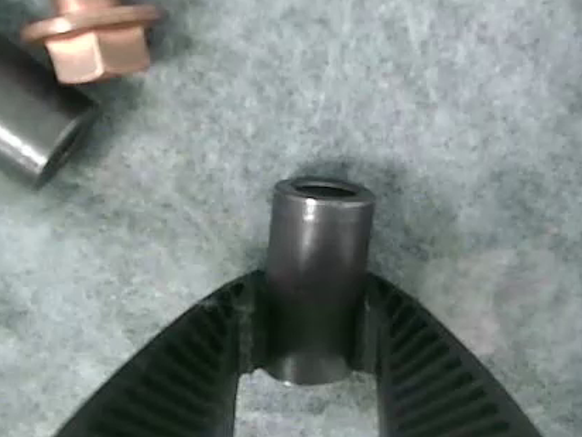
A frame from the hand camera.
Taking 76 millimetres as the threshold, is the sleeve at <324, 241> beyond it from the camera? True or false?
True
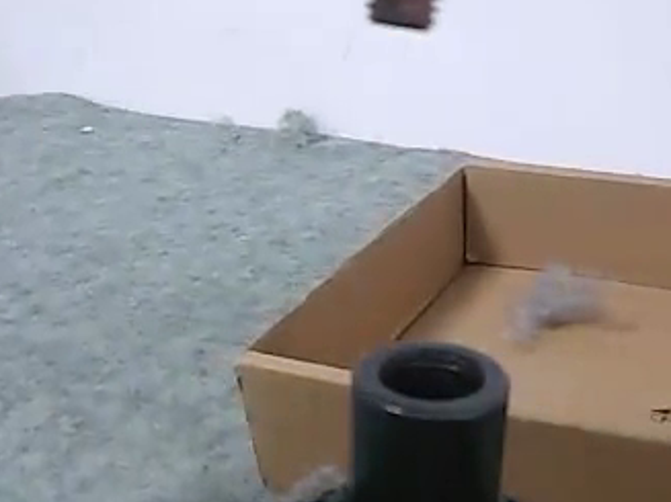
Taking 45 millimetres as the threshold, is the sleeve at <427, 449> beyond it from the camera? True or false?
True
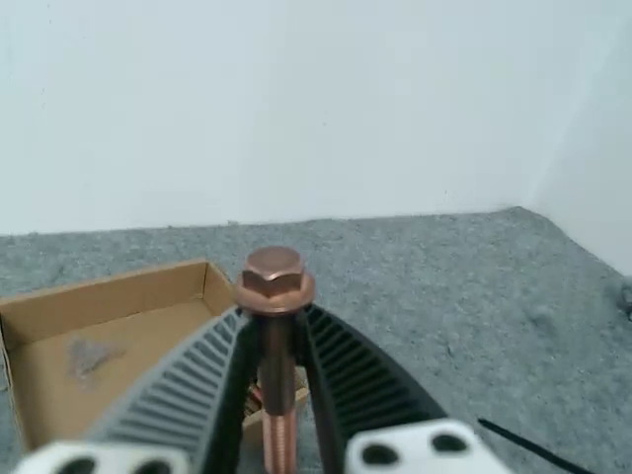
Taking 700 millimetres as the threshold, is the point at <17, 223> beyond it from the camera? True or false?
False
